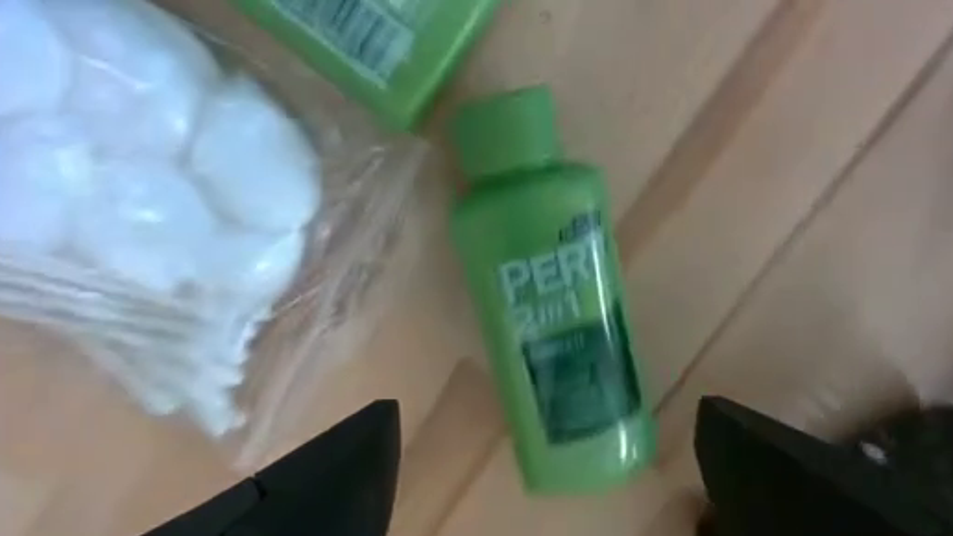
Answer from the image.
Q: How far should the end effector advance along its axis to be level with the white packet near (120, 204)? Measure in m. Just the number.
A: 0.031
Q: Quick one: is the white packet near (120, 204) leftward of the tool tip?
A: Yes
